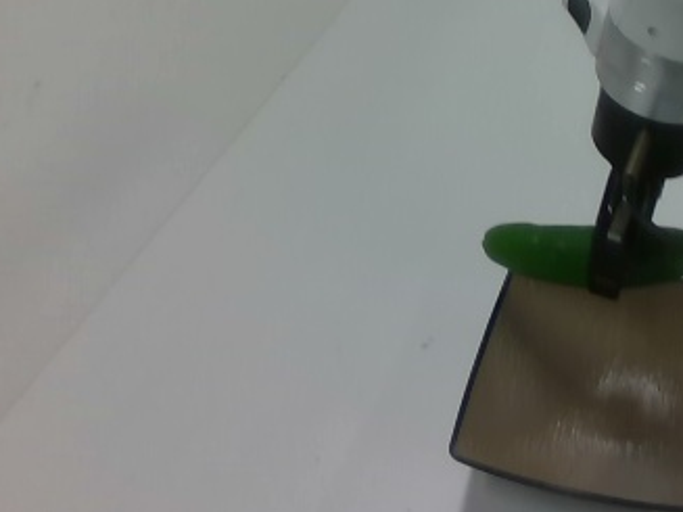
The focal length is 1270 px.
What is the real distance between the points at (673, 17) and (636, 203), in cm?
14.6
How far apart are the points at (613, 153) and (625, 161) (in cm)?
1.0
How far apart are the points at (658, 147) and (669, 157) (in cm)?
1.1
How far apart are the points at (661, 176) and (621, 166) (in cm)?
2.5
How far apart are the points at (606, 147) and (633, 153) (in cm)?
2.0
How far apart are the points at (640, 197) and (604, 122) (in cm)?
5.4
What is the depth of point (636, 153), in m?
0.773
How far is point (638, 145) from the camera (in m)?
0.769
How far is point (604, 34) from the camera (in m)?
0.749
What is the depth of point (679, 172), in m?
0.784
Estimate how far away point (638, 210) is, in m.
0.797
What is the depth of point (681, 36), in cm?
70.2
